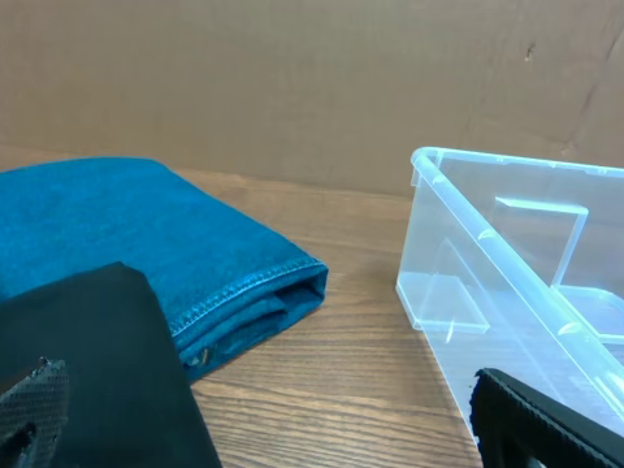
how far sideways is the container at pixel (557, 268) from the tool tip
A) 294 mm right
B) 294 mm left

A

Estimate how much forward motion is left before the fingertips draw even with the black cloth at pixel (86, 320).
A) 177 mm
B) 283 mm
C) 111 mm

C

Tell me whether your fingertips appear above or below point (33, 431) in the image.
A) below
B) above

B

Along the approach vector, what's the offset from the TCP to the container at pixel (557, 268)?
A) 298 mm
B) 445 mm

A

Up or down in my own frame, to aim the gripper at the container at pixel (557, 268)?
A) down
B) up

A

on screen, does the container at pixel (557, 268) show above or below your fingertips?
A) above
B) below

A

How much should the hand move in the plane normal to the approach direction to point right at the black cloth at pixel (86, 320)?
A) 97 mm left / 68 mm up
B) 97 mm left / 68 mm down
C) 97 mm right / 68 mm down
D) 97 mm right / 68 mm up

B

